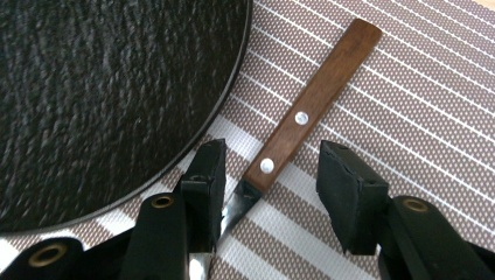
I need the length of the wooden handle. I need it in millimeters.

99mm

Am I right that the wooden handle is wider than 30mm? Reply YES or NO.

NO

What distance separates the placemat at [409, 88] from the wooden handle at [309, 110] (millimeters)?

55mm

